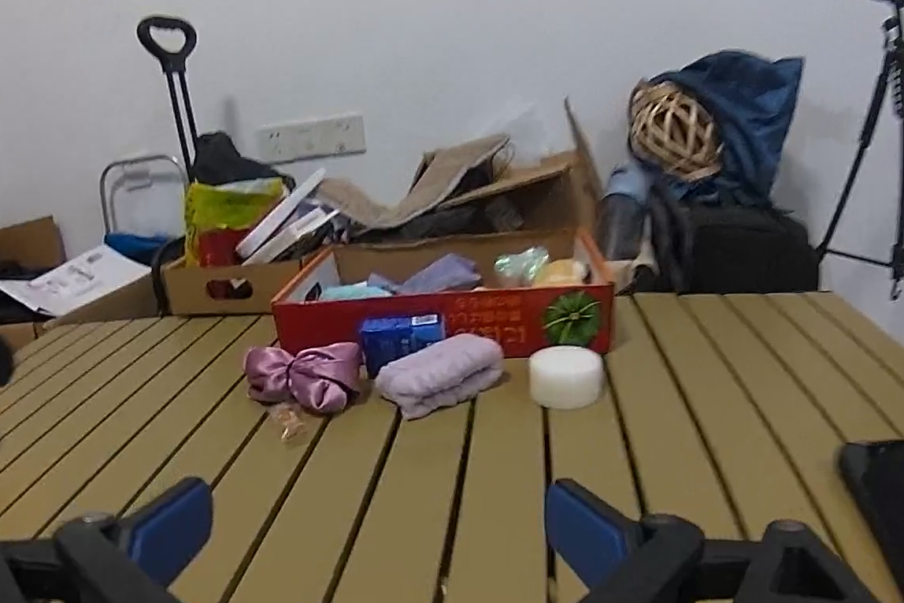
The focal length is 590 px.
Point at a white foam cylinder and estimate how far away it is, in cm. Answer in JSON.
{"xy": [565, 377], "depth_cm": 43.6}
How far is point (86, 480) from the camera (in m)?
0.43
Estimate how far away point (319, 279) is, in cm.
69.3
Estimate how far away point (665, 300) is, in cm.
62.3
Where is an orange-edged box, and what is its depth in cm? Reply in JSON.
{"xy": [526, 321], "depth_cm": 51.9}
